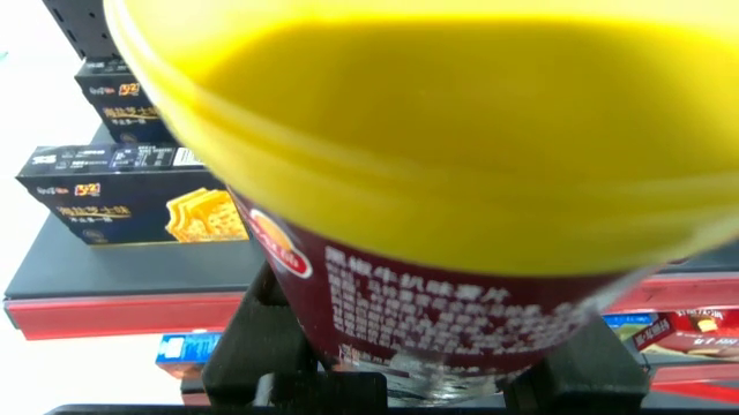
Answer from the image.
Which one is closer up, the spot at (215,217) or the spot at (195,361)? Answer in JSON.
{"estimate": "spot at (215,217)"}
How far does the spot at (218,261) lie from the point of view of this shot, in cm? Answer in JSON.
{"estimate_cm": 36.7}
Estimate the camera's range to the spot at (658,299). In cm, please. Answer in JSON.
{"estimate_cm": 38.7}
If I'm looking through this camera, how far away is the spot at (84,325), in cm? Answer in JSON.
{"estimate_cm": 34.9}
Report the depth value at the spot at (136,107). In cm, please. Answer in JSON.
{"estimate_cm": 40.3}
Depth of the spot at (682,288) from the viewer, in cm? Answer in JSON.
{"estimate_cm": 38.3}
